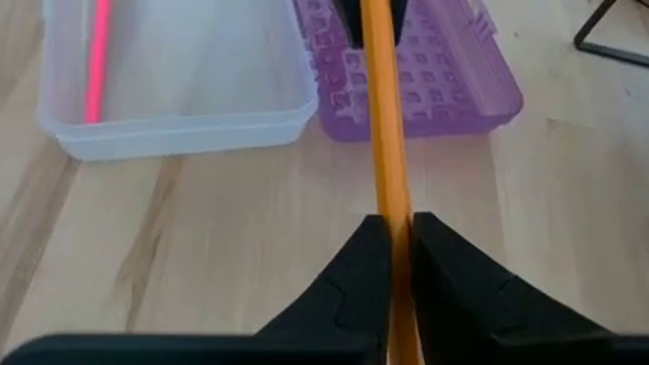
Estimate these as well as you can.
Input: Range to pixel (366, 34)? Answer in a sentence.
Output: The distance between the lens and pixel (366, 34) is 12.2 centimetres.
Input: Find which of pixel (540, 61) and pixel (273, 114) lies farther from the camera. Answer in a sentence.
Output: As for pixel (540, 61) and pixel (273, 114), the farther away is pixel (540, 61).
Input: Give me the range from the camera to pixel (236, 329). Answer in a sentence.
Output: Looking through the camera, pixel (236, 329) is about 22.6 centimetres away.
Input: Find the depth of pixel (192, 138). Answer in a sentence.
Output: The depth of pixel (192, 138) is 24.3 centimetres.
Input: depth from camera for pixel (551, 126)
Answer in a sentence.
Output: Seen from the camera, pixel (551, 126) lies at a depth of 33.4 centimetres.
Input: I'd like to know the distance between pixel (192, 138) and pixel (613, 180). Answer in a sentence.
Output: From pixel (192, 138) to pixel (613, 180) it is 27.4 centimetres.
